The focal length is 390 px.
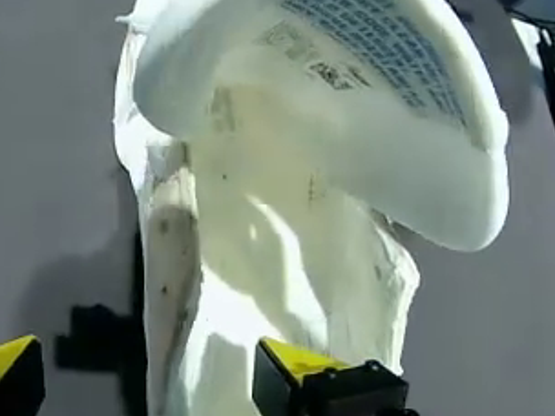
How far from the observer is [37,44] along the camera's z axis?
0.585 ft

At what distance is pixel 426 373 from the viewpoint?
0.216 meters

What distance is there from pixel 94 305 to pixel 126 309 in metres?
0.016

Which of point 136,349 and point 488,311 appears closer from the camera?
point 136,349

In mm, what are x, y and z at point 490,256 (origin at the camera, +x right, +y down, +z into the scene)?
(155, 33, 245)

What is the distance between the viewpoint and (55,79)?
0.586 feet

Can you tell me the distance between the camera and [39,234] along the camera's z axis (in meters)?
0.164

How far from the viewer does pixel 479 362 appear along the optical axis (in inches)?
9.09

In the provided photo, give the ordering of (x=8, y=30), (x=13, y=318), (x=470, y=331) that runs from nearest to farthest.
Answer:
1. (x=13, y=318)
2. (x=8, y=30)
3. (x=470, y=331)

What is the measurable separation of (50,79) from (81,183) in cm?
6.5

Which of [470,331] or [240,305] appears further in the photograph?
[470,331]

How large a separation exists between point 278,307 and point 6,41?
21.6 centimetres

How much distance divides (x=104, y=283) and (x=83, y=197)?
4.5 centimetres

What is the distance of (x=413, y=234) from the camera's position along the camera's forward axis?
226 millimetres

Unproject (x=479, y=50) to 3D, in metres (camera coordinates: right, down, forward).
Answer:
(0.184, -0.129, 0.283)

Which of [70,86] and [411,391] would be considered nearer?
[70,86]

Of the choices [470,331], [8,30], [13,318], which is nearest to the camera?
[13,318]

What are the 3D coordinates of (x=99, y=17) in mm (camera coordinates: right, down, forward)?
(-99, -116, 192)

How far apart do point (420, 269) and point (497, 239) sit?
0.262 feet

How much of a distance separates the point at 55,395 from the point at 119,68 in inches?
6.99

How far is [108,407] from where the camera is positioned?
0.527 feet

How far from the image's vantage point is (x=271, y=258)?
0.182m

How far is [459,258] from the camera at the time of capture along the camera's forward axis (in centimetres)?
23.5
